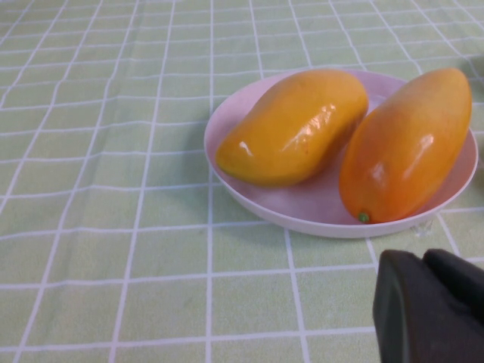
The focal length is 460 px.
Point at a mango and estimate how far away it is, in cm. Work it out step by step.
Location: (305, 119)
Opposite edges: (260, 97), (331, 161)
Size in the image = √((331 - 260)² + (161 - 97)²) = 96 px
Actual size ≈ 6.3 cm
Distance from the camera = focal length × actual size / size in the image = 460 × 6.3 / 96 = 30.2 cm
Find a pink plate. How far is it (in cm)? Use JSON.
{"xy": [310, 208], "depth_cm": 29.0}
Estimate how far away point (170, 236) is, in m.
0.281
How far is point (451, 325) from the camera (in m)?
0.078
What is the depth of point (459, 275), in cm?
9.8
